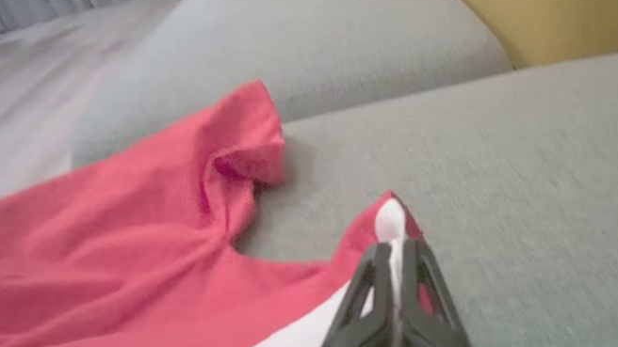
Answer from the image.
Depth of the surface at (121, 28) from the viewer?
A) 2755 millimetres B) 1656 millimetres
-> A) 2755 millimetres
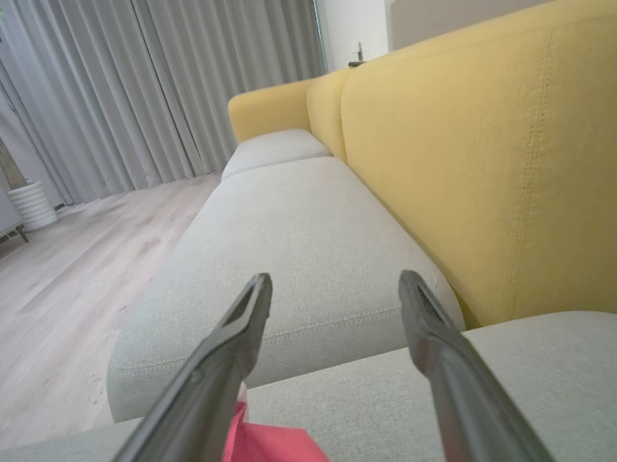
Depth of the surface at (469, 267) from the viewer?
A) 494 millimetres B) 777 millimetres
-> A) 494 millimetres
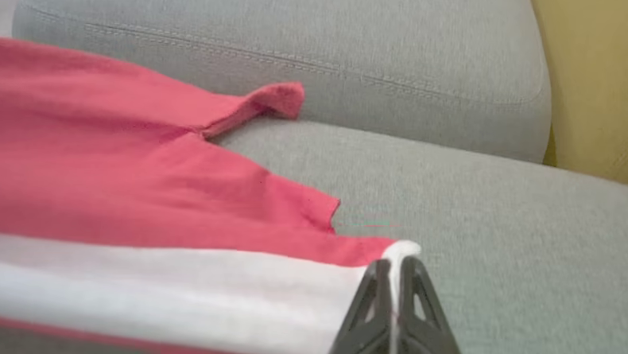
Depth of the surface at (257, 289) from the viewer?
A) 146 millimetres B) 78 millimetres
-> A) 146 millimetres
